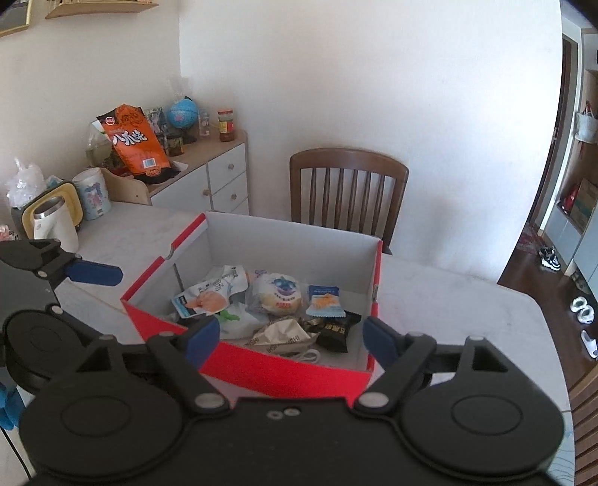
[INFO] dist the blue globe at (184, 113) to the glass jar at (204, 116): 0.104 m.
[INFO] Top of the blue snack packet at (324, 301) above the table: 0.046 m.
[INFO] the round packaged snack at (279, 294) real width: 0.068 m.
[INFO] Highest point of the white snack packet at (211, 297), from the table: 0.065 m.
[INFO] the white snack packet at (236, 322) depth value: 0.343 m.
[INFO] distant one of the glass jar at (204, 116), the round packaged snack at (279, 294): The glass jar.
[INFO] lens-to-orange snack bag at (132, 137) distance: 0.606 m.
